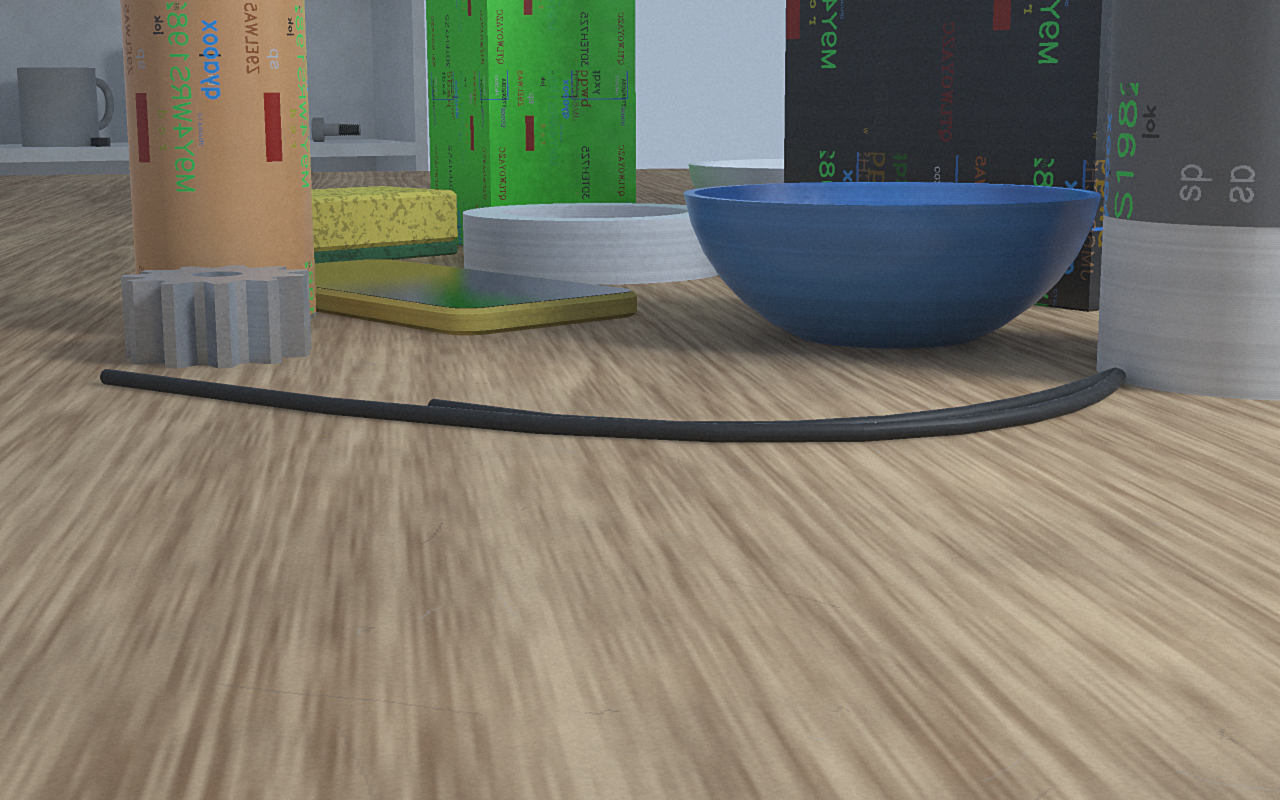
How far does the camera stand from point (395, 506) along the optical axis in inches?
11.54

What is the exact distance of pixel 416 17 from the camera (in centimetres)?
205.8

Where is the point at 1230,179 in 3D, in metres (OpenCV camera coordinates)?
(0.135, -0.051, 0.386)

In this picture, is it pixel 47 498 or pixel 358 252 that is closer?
pixel 47 498

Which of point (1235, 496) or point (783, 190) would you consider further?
point (783, 190)

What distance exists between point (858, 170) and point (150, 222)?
0.265 metres

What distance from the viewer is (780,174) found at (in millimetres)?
745

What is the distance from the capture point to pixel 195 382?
399 millimetres

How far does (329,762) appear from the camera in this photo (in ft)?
0.592

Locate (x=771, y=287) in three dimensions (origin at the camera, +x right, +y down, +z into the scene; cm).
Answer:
(3.6, -3.1, 46.3)

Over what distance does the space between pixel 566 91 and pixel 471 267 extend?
14.6 centimetres

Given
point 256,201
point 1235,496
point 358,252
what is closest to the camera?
point 1235,496

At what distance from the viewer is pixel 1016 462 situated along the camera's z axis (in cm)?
32.6

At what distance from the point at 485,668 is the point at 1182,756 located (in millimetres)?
83

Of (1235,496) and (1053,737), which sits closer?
(1053,737)

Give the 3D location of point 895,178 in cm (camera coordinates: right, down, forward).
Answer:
(9.3, -8.1, 61.3)

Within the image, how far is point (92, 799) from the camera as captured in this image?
0.171 m

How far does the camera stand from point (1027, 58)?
0.558 metres

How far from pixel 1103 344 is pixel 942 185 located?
0.130m

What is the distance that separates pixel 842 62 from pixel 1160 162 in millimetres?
245

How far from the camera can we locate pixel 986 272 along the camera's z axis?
446 millimetres

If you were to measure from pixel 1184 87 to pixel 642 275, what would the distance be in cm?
27.9

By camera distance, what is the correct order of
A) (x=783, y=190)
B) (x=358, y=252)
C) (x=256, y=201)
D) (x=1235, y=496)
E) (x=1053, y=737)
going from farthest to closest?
(x=358, y=252)
(x=783, y=190)
(x=256, y=201)
(x=1235, y=496)
(x=1053, y=737)
